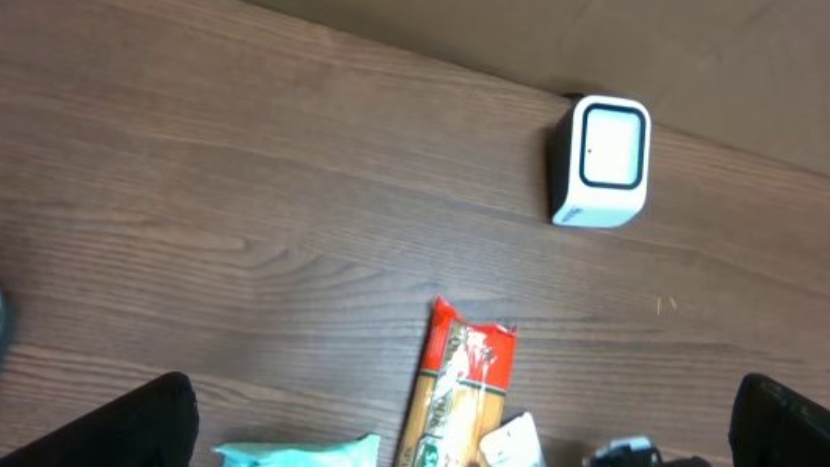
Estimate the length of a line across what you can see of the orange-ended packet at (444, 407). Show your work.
True size ≈ 8.3 cm
Edge pixels: (412, 399), (500, 421)
Size in the image = √((500 − 412)² + (421 − 399)²) = 91 px
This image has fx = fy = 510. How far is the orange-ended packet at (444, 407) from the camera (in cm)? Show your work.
Depth = focal length × true size / size in the image = 510 × 8.3 / 91 = 46.5 cm
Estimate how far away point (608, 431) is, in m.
0.511
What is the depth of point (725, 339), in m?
0.577
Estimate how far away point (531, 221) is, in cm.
55.8
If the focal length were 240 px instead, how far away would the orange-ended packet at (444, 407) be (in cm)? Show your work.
Depth = focal length × true size / size in the image = 240 × 8.3 / 91 = 21.9 cm
